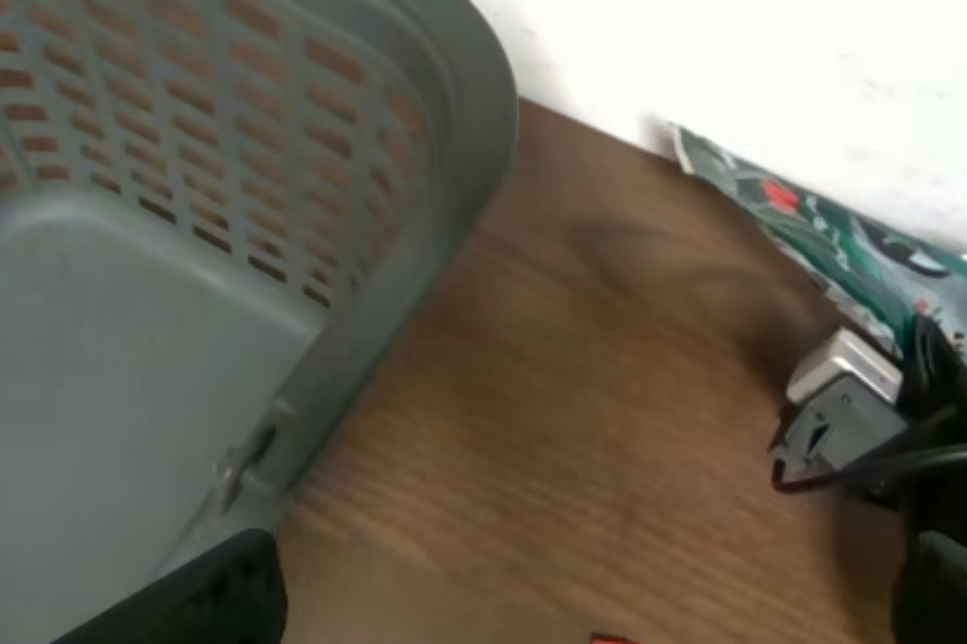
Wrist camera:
Centering the tool tip on the grey perforated plastic basket near (170, 97) calls for a sideways translation of 8.0 inches to the left.
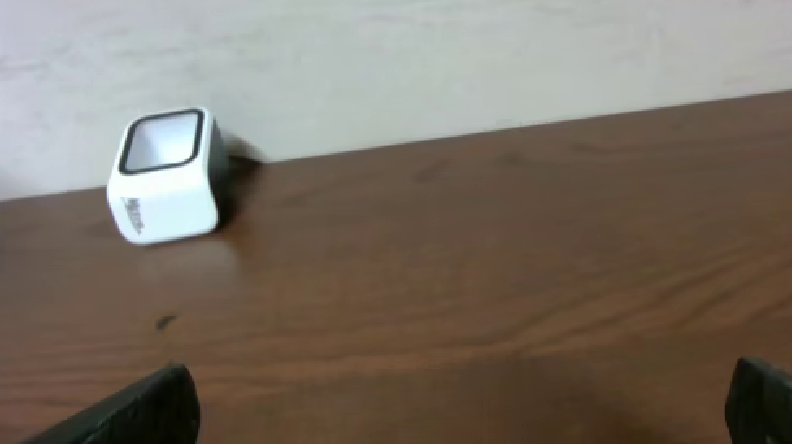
Centering the tool tip on the small white scanner near (169, 176) calls for a sideways translation of 9.9 inches to the left.
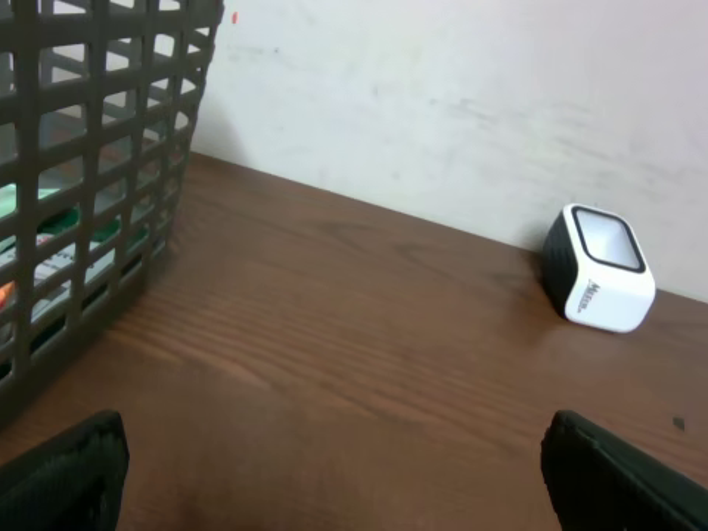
Centering the tool tip on the grey basket near (30, 96) calls for a sideways translation of 4.1 inches to the left.
